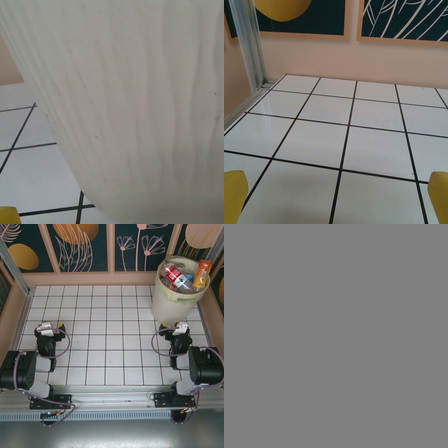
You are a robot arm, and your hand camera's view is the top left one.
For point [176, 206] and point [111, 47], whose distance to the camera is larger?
It's point [176, 206].

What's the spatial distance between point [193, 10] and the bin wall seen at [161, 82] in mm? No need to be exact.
~33mm

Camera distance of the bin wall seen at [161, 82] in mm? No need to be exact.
It's 118mm away.

